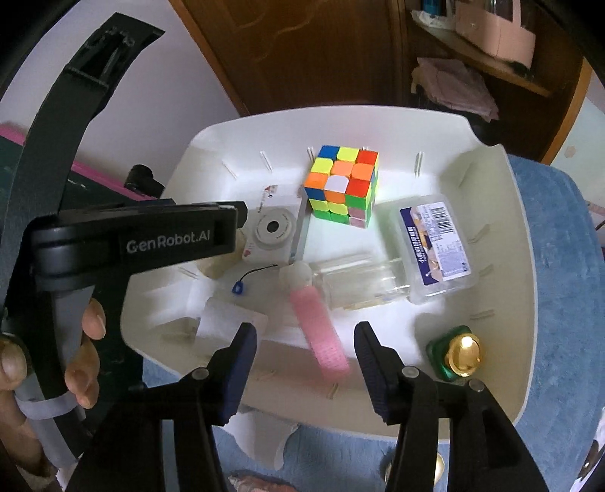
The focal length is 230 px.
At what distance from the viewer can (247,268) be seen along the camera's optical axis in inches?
9.34

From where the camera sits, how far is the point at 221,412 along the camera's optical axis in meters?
0.064

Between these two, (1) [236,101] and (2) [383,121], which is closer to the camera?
(2) [383,121]

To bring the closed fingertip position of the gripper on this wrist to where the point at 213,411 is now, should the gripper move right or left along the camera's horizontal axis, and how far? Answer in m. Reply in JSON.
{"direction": "left", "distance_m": 0.033}

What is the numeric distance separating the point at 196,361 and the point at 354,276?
15.7cm

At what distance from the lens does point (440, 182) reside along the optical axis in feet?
0.700

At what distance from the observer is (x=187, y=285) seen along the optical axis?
23.8 centimetres

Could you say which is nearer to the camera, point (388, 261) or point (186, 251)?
point (186, 251)

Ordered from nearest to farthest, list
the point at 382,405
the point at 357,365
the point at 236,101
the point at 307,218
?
1. the point at 382,405
2. the point at 357,365
3. the point at 307,218
4. the point at 236,101

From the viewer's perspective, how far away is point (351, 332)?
0.194 meters

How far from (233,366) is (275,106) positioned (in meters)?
1.316

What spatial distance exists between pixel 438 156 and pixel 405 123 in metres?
0.054

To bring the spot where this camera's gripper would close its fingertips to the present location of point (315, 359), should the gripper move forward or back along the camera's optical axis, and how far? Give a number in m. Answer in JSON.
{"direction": "forward", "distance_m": 0.063}

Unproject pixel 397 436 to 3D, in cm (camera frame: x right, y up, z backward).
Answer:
(4.6, -8.6, -8.9)

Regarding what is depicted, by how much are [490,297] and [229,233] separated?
18.8 centimetres

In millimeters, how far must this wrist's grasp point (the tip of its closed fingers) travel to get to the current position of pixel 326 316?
61

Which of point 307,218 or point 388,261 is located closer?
point 388,261

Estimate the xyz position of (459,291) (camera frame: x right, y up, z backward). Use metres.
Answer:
(0.138, -0.022, -0.178)

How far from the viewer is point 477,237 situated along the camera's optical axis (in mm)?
177

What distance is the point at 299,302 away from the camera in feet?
0.630

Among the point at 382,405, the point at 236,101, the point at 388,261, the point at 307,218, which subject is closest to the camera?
the point at 382,405

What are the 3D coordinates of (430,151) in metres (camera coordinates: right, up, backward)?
(0.123, 0.116, -0.189)

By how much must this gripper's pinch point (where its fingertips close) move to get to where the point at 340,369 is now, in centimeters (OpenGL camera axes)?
(2.6, -4.7, -4.7)

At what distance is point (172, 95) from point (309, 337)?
3.229 feet

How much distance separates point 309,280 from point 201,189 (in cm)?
16.5

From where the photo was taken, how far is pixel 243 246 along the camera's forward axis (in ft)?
0.762

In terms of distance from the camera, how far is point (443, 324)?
0.174 meters
